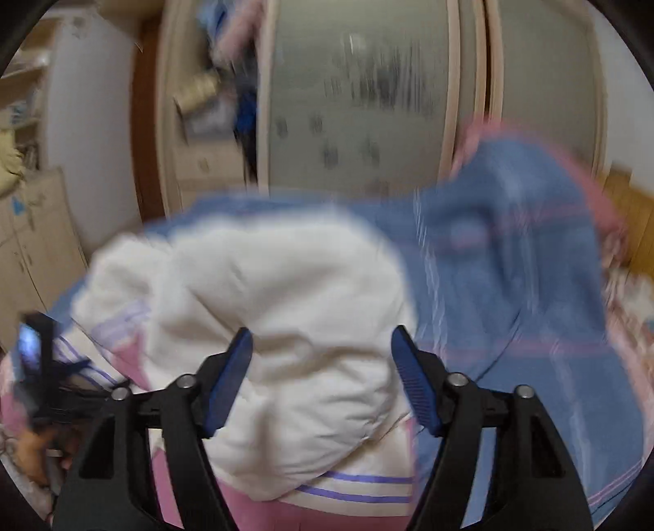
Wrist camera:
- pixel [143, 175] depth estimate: 157 cm
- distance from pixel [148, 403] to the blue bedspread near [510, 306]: 56 cm
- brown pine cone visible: no
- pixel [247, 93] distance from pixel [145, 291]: 105 cm
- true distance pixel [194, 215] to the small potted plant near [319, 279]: small potted plant not visible
